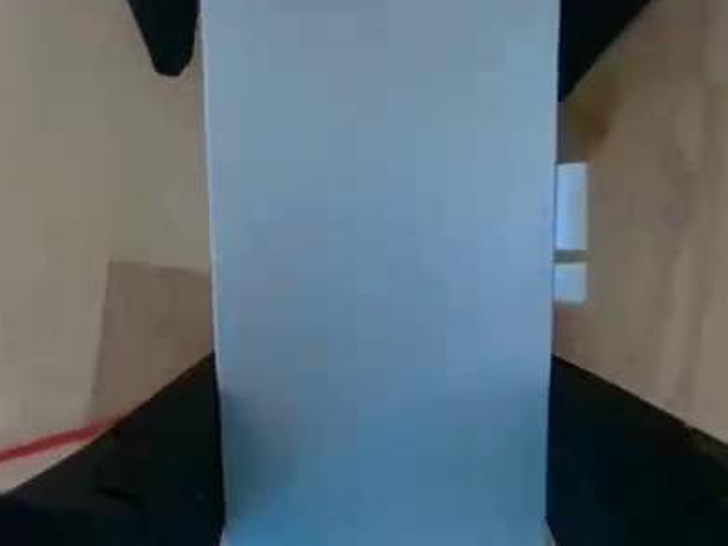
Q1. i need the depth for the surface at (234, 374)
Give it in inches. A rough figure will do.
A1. 3 in

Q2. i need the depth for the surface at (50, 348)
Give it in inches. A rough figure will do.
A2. 5 in

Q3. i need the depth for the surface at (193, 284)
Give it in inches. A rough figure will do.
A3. 5 in

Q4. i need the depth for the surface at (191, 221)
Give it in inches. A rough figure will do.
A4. 5 in

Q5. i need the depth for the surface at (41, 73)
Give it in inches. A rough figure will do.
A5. 5 in

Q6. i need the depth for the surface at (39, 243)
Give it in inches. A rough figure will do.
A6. 5 in

